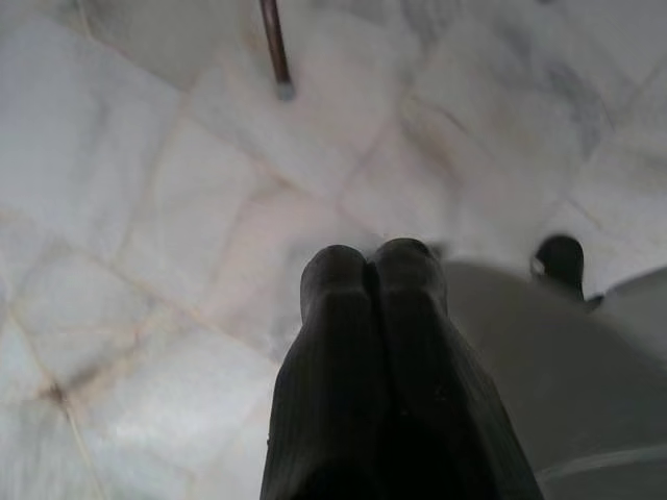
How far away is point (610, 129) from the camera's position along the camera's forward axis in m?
0.611

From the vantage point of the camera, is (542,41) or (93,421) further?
(93,421)

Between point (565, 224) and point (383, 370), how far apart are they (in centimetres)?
64.8

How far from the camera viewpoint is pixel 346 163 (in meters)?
0.629

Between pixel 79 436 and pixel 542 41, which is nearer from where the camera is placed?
pixel 542 41

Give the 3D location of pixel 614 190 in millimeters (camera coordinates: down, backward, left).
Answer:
(-87, -614, -404)

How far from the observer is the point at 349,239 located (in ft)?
2.087

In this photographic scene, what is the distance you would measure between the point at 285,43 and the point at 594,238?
53.4cm

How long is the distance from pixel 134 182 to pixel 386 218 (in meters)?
0.383

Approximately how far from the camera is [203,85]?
63.0 centimetres

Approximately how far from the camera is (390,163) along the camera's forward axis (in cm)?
62.6

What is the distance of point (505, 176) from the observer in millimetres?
619

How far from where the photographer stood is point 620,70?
607mm

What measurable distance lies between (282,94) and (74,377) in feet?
1.799

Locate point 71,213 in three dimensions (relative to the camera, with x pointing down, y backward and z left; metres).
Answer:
(-0.057, -0.653, 0.406)

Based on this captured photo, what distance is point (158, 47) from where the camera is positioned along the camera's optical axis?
2.065 ft

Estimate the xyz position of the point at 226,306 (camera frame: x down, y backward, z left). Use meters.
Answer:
(0.087, -0.655, 0.167)

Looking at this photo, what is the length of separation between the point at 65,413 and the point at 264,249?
0.417m

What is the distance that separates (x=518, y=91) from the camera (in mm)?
613

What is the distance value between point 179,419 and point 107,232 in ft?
1.024

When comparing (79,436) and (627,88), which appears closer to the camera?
(627,88)
